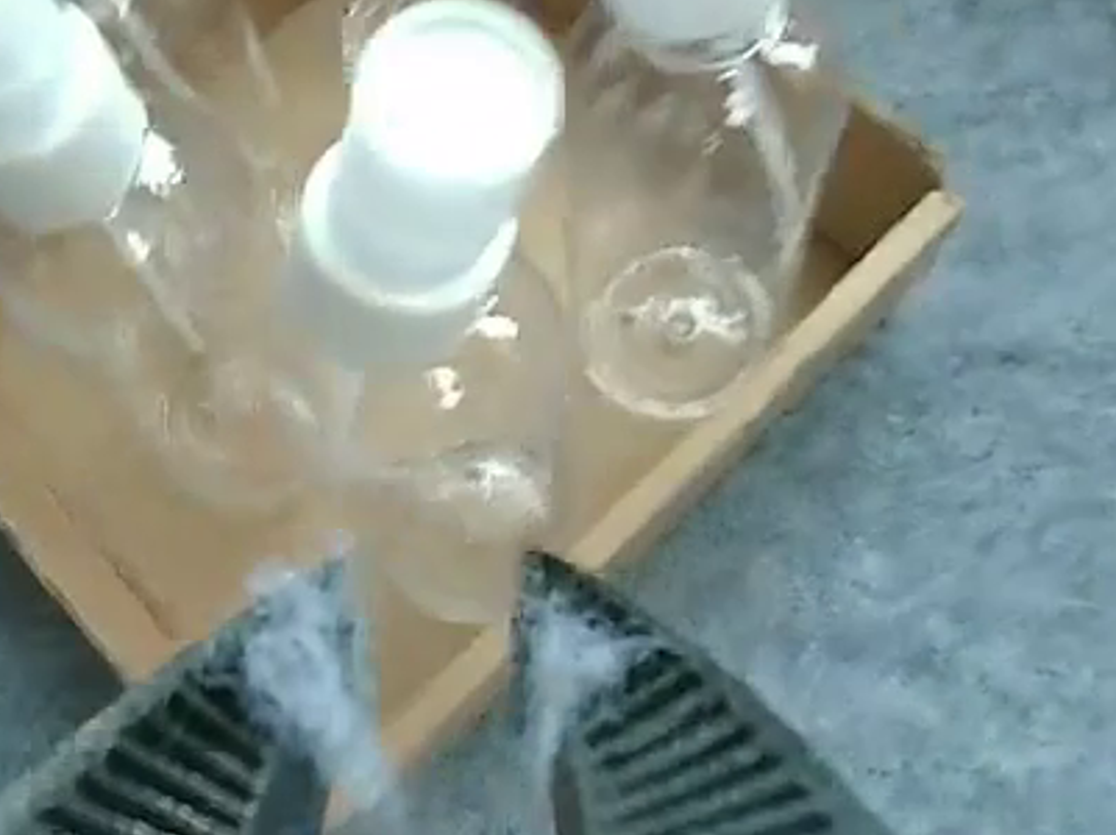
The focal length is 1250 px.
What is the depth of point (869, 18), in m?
0.263
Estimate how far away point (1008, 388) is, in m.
0.233
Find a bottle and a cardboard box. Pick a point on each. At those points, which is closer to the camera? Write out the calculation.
Bottle: at (705, 123), depth ≈ 16.7 cm
Cardboard box: at (148, 574), depth ≈ 24.7 cm
Depths: 16.7 < 24.7
Closer to the camera: bottle
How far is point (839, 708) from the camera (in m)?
0.220
